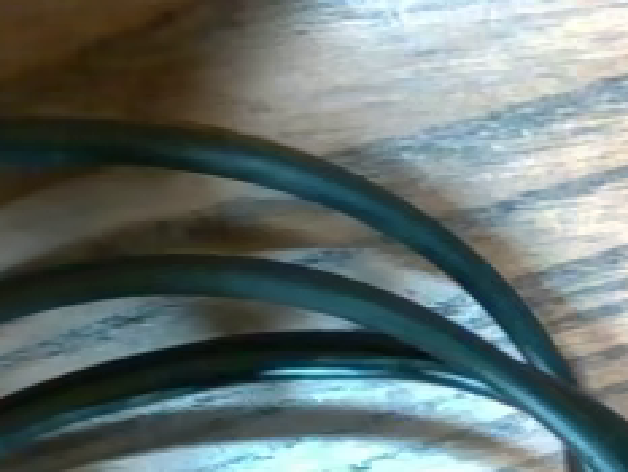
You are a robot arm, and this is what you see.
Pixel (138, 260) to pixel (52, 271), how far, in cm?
about 0.9 cm
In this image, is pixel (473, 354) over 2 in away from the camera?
yes
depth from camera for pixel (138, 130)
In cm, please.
about 8.7 cm
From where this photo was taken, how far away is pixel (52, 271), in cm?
about 9.4 cm
